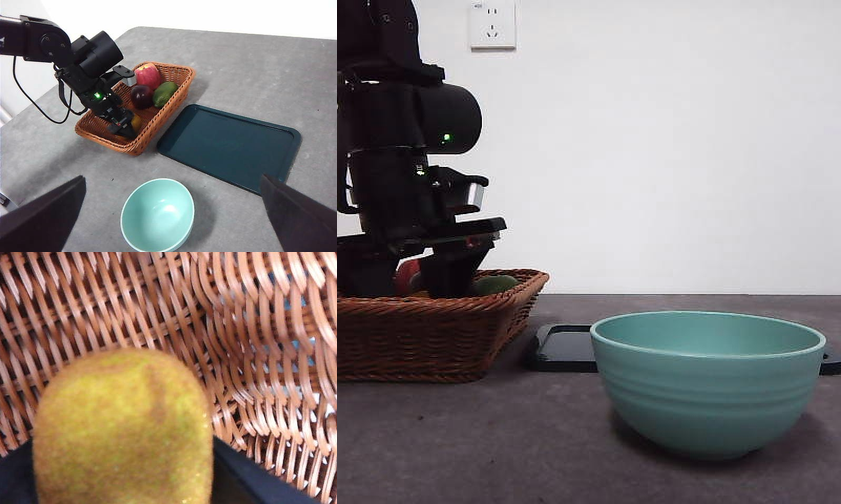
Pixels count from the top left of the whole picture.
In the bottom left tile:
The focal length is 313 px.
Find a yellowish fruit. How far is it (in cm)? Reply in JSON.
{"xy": [122, 438], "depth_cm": 7.8}
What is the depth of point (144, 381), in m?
0.083
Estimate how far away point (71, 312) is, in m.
0.124
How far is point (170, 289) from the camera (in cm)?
12.5
